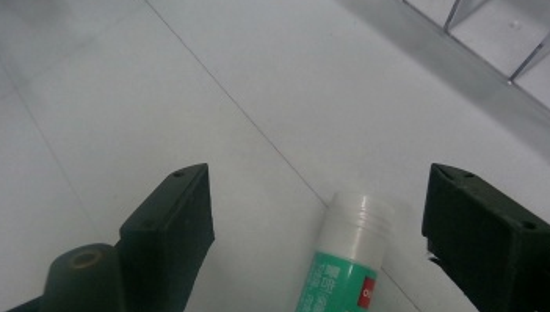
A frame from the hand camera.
The glue stick at (345,281) lies at roughly 117 mm from the camera.
Point (456,297) is at a depth of 133 mm.
The distance from the camera to point (146,18) is 211 mm.
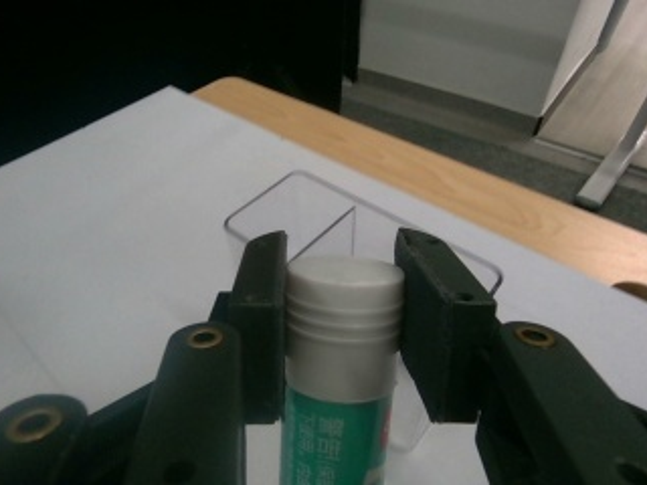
The glue stick at (340,372) lies at roughly 89 mm from the camera.
Point (472,144) is at a depth of 1655 mm.
The distance from the camera to point (427,340) is 83 mm.
